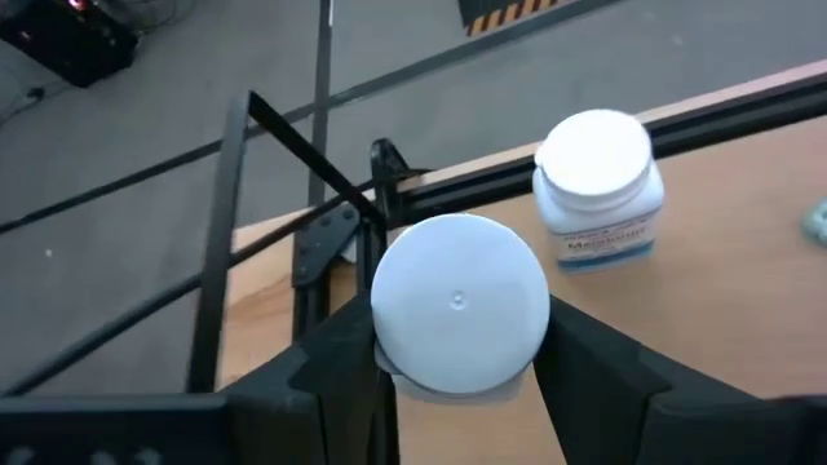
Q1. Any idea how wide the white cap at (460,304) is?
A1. roughly 3.8 centimetres

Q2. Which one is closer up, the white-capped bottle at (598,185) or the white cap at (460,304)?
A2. Looks like the white cap.

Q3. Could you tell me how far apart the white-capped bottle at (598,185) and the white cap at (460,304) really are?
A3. About 9.1 centimetres.

